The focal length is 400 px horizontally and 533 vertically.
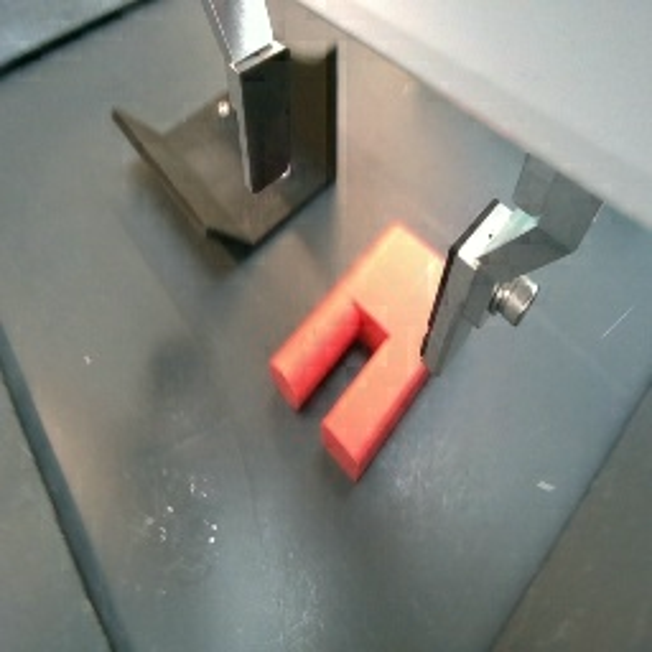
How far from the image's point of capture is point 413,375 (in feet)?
0.645

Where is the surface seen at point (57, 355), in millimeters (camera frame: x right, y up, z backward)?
(-156, -12, -236)

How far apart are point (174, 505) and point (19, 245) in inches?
7.55

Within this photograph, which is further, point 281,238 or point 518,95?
point 281,238

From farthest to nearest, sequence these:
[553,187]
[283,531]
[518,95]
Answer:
[283,531] → [553,187] → [518,95]

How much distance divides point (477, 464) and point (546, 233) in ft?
0.425

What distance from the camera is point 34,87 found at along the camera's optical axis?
0.356m

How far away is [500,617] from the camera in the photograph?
0.172 metres

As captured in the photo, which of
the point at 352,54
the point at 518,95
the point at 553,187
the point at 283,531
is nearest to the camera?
the point at 518,95

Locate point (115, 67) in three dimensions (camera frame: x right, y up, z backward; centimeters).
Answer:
(-18.8, 18.2, -36.6)

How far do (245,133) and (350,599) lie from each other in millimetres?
155

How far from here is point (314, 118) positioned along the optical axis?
26.7 centimetres

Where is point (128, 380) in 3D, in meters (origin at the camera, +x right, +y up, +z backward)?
(-0.109, -0.022, -0.227)

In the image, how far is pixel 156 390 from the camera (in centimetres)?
22.4

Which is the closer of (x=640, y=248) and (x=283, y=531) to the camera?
(x=283, y=531)

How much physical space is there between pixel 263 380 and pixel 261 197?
105 mm

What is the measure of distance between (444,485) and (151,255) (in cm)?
21.0

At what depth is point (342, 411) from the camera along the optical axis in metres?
0.189

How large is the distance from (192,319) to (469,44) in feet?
0.681

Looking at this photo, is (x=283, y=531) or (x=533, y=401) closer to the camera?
(x=283, y=531)

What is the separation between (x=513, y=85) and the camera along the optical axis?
0.063 metres

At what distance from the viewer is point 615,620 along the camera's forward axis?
5.65 inches

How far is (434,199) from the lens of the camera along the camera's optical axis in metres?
0.280
